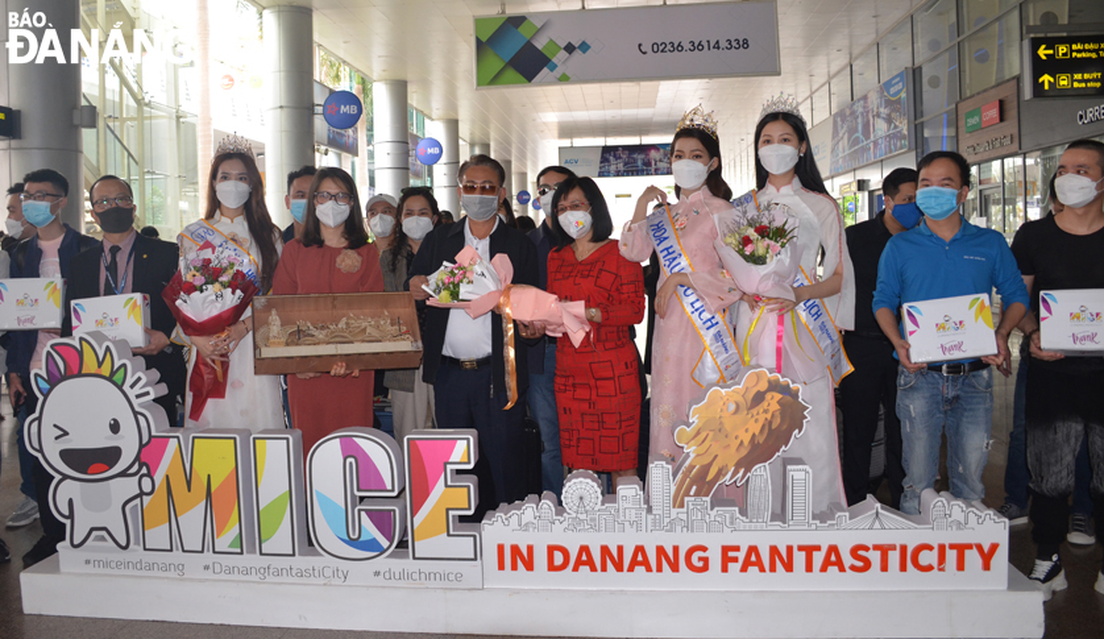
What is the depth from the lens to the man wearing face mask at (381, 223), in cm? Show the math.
Edge pixels: (384, 193), (381, 253)
True size across the line of sight ≈ 33.0 cm
Size in pixels = √((384 − 381)² + (253 − 193)²) = 60 px
Focal length ≈ 750 px
Distance from the camera = focal length × true size / size in pixels = 750 × 33.0 / 60 = 412.5 cm
